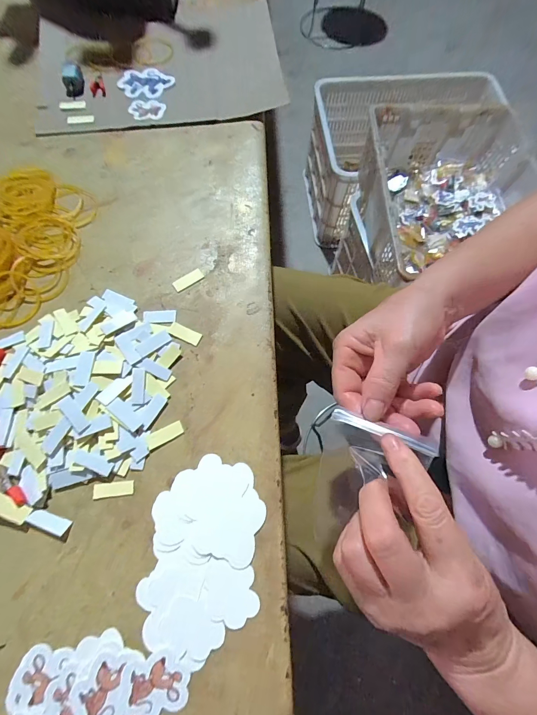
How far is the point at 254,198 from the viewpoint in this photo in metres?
0.32

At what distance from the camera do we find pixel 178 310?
276 mm

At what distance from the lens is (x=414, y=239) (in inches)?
30.75

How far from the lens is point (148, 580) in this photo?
21.0cm

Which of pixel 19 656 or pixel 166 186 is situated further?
pixel 166 186

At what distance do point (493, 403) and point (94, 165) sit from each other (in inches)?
17.06

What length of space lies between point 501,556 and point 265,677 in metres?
0.18

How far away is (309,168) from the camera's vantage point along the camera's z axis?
1.22m

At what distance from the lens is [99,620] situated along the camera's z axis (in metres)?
0.20

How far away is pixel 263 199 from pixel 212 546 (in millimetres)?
308

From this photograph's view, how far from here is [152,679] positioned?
192 millimetres

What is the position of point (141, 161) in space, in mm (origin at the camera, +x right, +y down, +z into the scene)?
(-132, -204, 330)

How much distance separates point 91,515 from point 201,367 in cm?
13.0

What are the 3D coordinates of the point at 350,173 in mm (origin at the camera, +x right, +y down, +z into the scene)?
(232, -521, 898)

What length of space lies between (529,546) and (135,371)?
0.998ft

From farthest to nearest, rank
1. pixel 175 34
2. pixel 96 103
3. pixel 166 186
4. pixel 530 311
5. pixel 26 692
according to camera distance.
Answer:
pixel 175 34
pixel 96 103
pixel 166 186
pixel 530 311
pixel 26 692

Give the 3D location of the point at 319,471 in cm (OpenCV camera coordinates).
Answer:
(5.8, 13.0, 36.1)

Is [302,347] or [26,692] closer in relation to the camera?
[26,692]

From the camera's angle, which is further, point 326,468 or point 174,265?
point 326,468

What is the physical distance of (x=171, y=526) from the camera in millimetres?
221

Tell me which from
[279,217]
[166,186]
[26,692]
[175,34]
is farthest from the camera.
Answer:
[279,217]

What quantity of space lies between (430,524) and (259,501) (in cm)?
10.9

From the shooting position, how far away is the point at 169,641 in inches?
7.83
